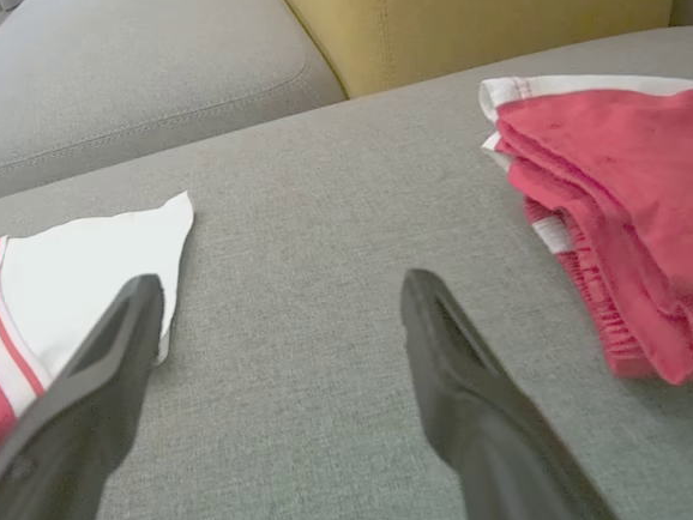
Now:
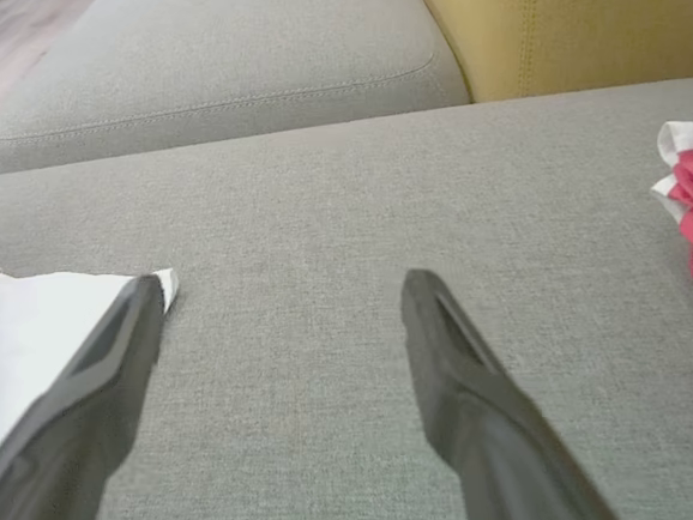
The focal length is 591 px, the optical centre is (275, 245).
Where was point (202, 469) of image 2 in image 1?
hidden
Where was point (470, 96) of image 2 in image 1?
[344, 97]
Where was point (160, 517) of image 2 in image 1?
out of view
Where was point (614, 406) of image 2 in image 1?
hidden
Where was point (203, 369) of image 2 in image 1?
hidden
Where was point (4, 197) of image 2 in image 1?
out of view
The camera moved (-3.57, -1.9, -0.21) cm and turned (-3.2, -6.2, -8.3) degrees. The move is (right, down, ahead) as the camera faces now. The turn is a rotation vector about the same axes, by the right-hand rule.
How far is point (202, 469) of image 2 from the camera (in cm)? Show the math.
In image 1: hidden, so can't triangulate
Estimated depth ≈ 22.6 cm
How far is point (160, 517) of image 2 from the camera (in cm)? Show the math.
In image 1: out of view, so can't triangulate
Estimated depth ≈ 21.6 cm
